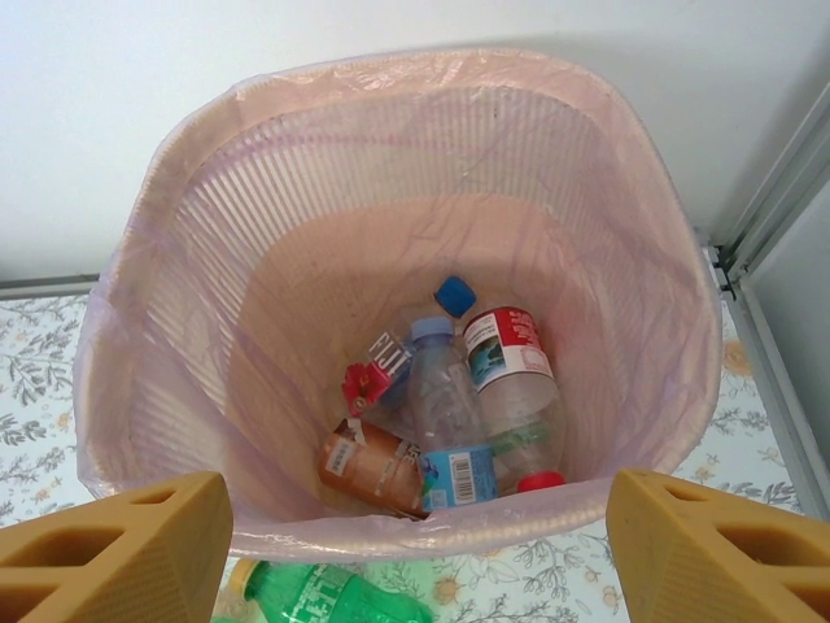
If a horizontal line swept down the image from its top edge, which would it touch first, the bottle at pixel (457, 454) or the blue cap at pixel (457, 297)? the blue cap
Reading the image from its top edge downward, does the blue cap at pixel (457, 297) come before the bottle at pixel (457, 454)? yes
